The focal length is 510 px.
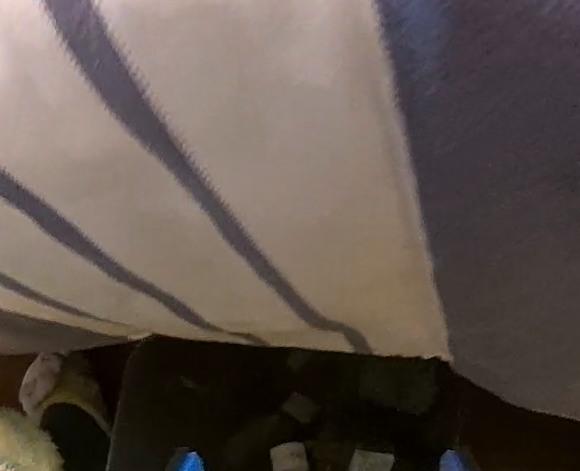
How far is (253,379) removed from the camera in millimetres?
261

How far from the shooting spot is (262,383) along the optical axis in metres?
0.258

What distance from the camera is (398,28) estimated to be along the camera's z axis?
2.43 inches

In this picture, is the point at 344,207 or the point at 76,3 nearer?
the point at 76,3

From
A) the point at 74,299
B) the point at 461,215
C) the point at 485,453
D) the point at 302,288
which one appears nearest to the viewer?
the point at 461,215

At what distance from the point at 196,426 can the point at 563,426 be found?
0.325m

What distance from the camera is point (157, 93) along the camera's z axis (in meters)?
0.081

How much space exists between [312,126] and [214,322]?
146 millimetres

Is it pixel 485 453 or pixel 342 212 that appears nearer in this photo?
pixel 342 212

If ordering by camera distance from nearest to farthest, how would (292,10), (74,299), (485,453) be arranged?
(292,10) → (74,299) → (485,453)

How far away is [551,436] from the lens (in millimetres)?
378

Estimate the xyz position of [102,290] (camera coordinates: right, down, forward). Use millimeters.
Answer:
(-70, 19, 179)

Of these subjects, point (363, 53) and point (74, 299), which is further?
point (74, 299)

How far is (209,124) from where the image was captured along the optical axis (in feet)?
0.277

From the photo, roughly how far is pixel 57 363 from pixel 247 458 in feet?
1.223

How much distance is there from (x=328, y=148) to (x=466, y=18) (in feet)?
0.108

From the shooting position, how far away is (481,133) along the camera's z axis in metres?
0.071

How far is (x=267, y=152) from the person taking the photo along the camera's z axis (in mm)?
88

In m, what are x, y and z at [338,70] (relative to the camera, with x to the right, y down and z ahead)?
(0.007, -0.024, 0.069)

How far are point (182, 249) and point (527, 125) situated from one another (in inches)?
3.72

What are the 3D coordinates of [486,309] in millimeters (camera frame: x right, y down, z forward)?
(50, 18, 121)

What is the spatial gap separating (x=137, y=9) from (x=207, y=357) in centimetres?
23.2

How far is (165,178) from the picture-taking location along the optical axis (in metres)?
0.103
